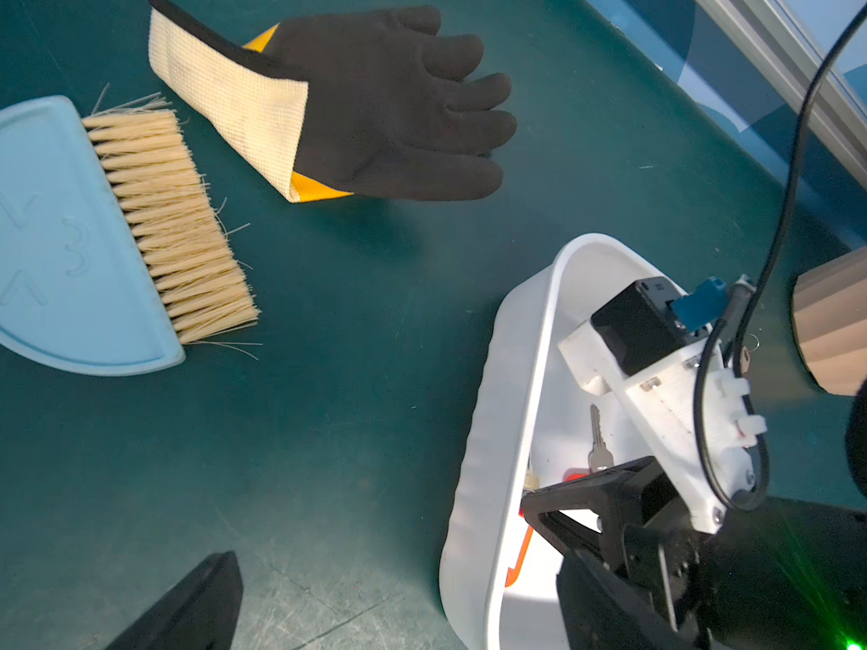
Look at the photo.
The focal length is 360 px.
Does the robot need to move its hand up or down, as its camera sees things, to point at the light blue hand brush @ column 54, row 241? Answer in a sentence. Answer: The answer is up.
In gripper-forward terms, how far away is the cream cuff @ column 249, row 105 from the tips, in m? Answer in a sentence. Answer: That'd be 0.144 m.
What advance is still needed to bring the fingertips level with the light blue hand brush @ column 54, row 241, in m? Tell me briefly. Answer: About 0.094 m.
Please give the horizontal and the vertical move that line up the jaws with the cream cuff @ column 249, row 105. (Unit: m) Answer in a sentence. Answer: Move the gripper 0.073 m to the left and 0.106 m up.
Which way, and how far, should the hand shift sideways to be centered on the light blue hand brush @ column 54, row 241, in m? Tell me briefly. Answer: 0.147 m to the left, roughly.
